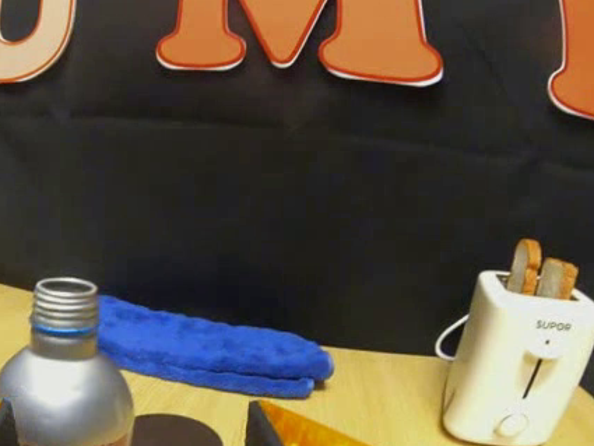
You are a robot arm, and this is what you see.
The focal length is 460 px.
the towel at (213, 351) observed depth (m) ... 0.509
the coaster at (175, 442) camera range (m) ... 0.345
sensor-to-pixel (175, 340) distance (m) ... 0.520
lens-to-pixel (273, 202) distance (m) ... 0.575
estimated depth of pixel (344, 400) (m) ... 0.486
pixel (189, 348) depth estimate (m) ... 0.506
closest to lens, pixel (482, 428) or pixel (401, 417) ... pixel (482, 428)
